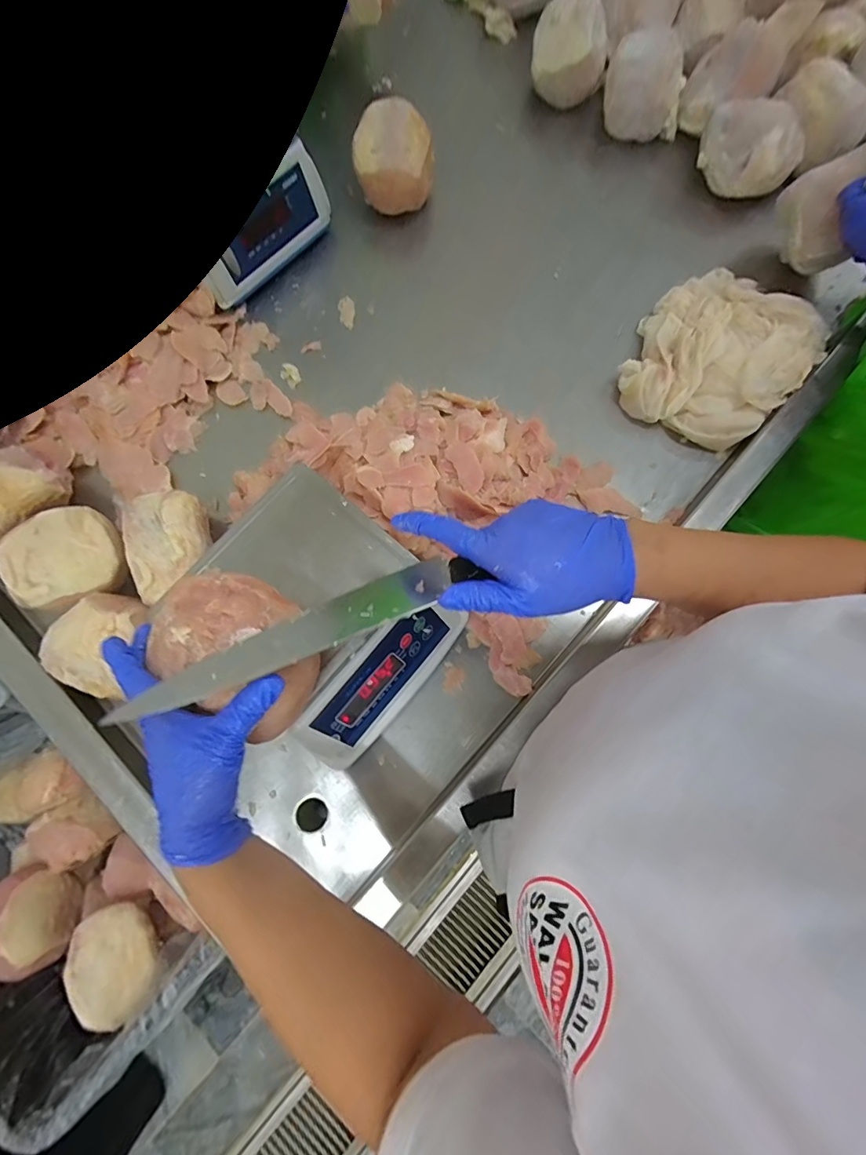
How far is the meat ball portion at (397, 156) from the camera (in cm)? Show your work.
Endpoints: (392, 96), (392, 217)
Real size ≈ 18.6 cm
Apparent size = 217 - 96 = 121 px
Focal length ≈ 460 px
Depth = focal length * real size / apparent size = 460 * 18.6 / 121 = 70.7 cm
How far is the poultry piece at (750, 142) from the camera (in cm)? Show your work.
Endpoints: (698, 147), (804, 147)
Real size ≈ 16.2 cm
Apparent size = 804 - 698 = 106 px
Depth = focal length * real size / apparent size = 460 * 16.2 / 106 = 70.3 cm
